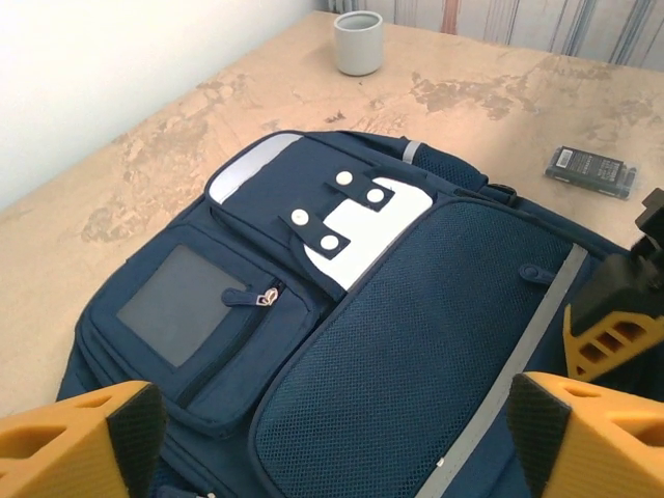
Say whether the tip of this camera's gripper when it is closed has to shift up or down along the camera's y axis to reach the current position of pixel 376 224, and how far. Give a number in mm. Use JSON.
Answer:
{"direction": "up", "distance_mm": 51}

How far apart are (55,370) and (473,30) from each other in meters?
0.84

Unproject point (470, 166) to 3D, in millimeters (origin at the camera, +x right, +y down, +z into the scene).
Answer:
(136, -76, 386)

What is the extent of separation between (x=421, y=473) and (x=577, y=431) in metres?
0.17

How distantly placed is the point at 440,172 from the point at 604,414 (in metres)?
0.34

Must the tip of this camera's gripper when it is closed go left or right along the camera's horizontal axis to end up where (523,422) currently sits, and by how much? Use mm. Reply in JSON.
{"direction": "right", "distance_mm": 42}

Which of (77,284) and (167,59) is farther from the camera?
(167,59)

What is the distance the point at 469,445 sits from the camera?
0.22 meters

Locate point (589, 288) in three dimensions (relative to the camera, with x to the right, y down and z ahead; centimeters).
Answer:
(13.7, 2.2, 21.0)

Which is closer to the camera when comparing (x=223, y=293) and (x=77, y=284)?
(x=223, y=293)

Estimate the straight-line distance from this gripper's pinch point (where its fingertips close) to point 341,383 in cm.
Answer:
15.9

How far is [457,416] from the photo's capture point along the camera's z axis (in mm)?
229

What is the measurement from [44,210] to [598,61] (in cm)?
82.0

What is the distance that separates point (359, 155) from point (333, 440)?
0.819 ft

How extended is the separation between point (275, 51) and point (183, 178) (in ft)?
1.18

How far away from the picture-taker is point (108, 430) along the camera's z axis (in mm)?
74

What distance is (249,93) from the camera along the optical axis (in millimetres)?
649

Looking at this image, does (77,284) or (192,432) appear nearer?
(192,432)

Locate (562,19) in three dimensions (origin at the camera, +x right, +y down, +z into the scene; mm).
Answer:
(390, -376, 663)

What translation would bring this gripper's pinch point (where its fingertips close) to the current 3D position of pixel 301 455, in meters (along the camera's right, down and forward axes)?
(-0.016, 0.083, 0.130)

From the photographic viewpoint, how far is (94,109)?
0.62m

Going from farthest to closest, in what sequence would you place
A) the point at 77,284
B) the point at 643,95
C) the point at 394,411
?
the point at 643,95 > the point at 77,284 > the point at 394,411

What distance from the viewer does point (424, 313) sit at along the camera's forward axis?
26.6cm

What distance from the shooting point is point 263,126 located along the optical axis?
1.921 feet

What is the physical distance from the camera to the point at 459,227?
0.992 feet

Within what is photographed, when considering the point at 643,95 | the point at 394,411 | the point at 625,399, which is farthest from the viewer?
the point at 643,95

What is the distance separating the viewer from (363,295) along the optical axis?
0.911 ft
